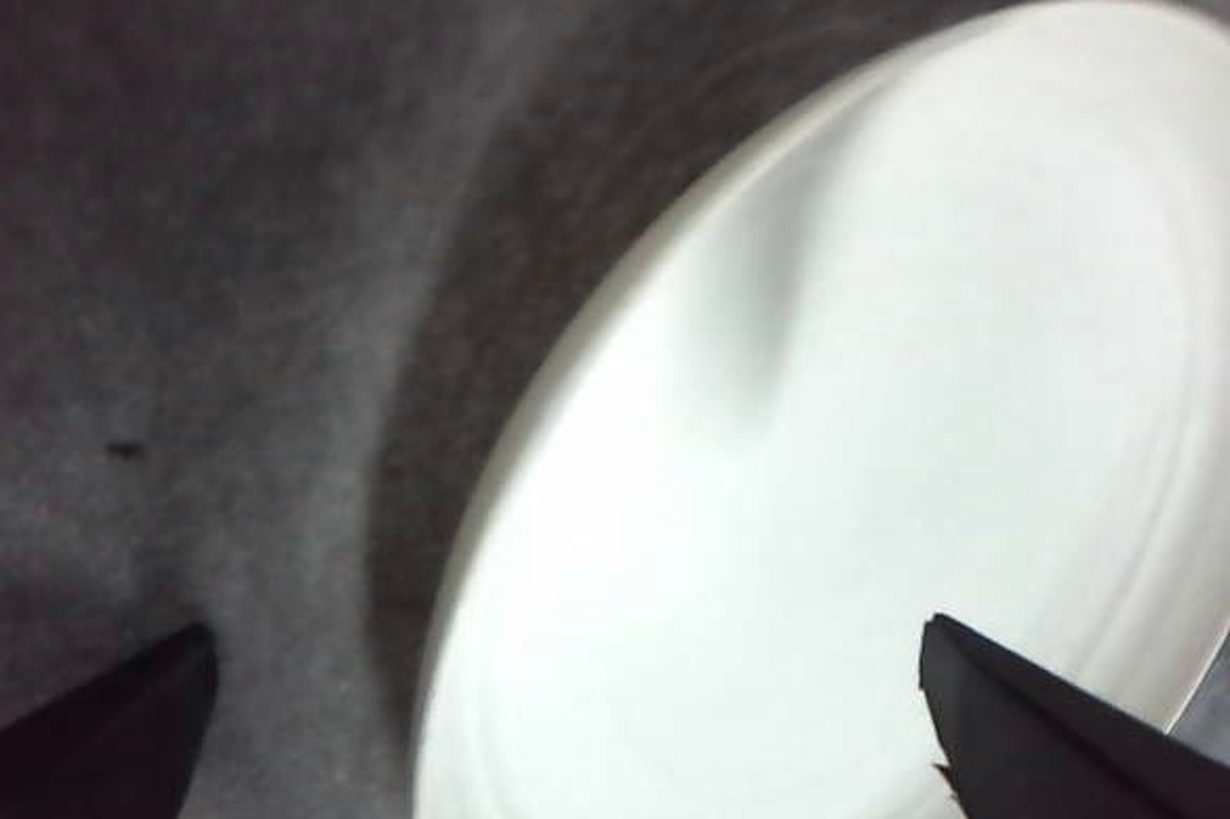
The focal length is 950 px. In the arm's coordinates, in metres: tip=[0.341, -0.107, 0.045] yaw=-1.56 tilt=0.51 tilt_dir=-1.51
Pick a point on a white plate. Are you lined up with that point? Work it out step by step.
White plate: at (900, 375)
Where the gripper would land: (504, 573)
Gap right in the picture ≈ 0.077 m
Gap up in the picture ≈ 0.020 m
Picture right, in the arm's axes = (cos(yaw), sin(yaw)) = (cos(-1.56), sin(-1.56)) = (0.011, -1.000)
Picture up, in the arm's axes = (-sin(yaw), cos(yaw)) = (1.000, 0.011)
Move = gap right × picture right + gap up × picture up = 0.077 × (0.011, -1.000) + 0.020 × (1.000, 0.011) = (0.021, -0.077) m
New position = tip + move = (0.341, -0.107) + (0.021, -0.077) = (0.362, -0.184) m
Length of the move = √(0.021² + (-0.077)²) = 0.080 m
Lined up (within 0.02 m)? 0.080 ≥ 0.02, so no
